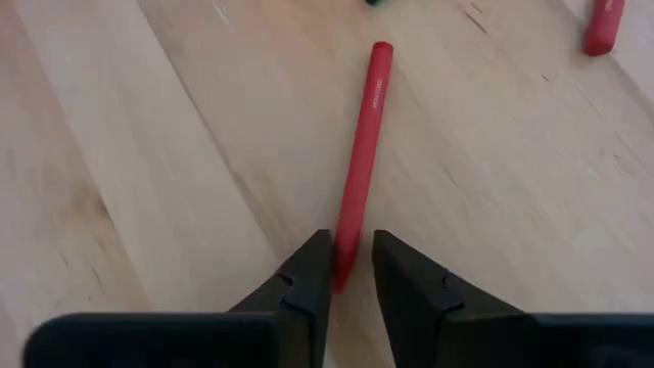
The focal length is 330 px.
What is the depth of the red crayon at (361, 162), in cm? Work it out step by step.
Actual span ≈ 8.5 cm
Edges: (337, 292), (384, 41)
Span in pixels = √((384 − 337)² + (292 − 41)²) = 255 px
Depth = focal length × actual span ÷ span in pixels = 330 × 8.5 ÷ 255 = 11.0 cm
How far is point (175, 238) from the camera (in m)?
0.11
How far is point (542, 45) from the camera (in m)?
0.12
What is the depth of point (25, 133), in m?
0.12
